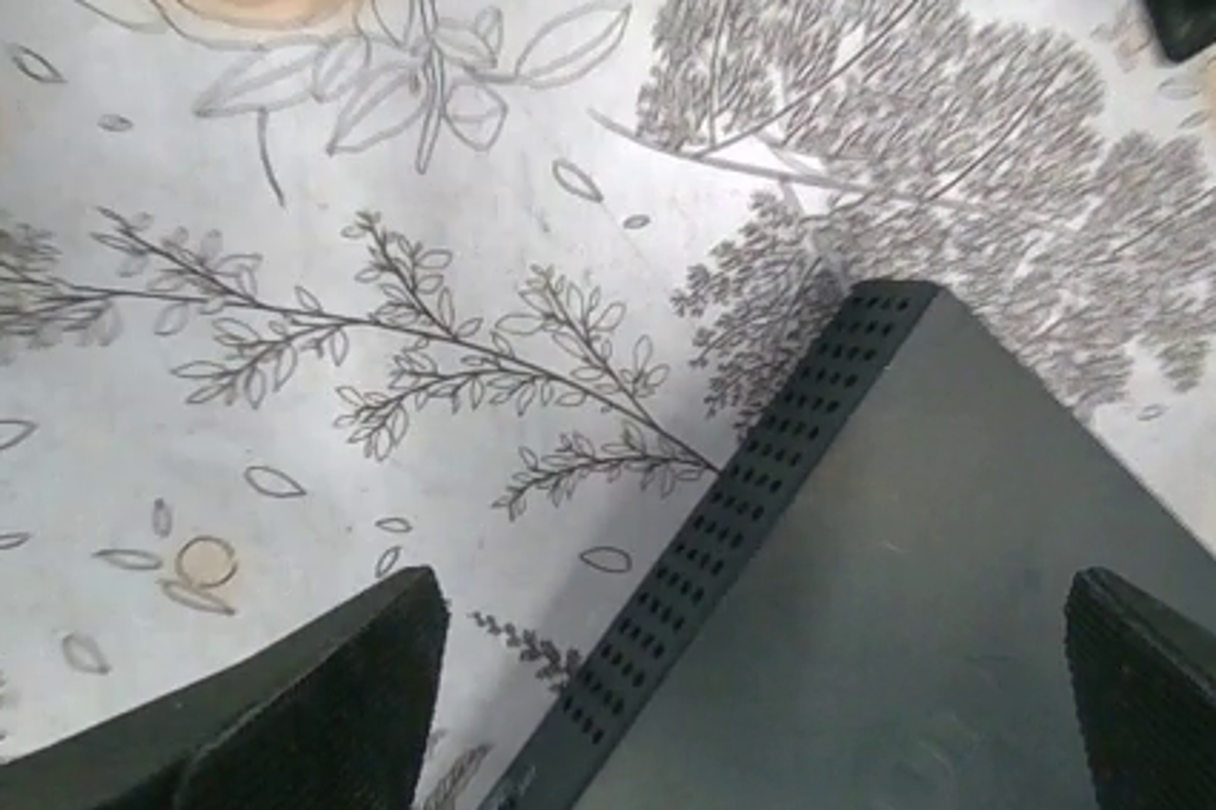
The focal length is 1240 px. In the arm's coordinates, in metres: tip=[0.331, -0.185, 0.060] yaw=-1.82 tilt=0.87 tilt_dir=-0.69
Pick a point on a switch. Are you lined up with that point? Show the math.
Switch: at (905, 728)
Where the gripper would land if lowered straight down: (615, 511)
Offset right in the image ≈ 0.039 m
Offset up in the image ≈ -0.035 m
Image right, in the arm's axes = (cos(yaw), sin(yaw)) = (cos(-1.82), sin(-1.82)) = (-0.247, -0.969)
Image up, in the arm's axes = (-sin(yaw), cos(yaw)) = (0.969, -0.247)
Move = offset right · image right + offset up · image up = 0.039 · (-0.247, -0.969) + (-0.035) · (0.969, -0.247) = (-0.044, -0.029) m
Goal = tip + move = (0.331, -0.185) + (-0.044, -0.029) = (0.287, -0.214) m
Distance to move = √((-0.044)² + (-0.029)²) = 0.053 m
Lined up (within 0.02 m)? 0.053 ≥ 0.02, so no
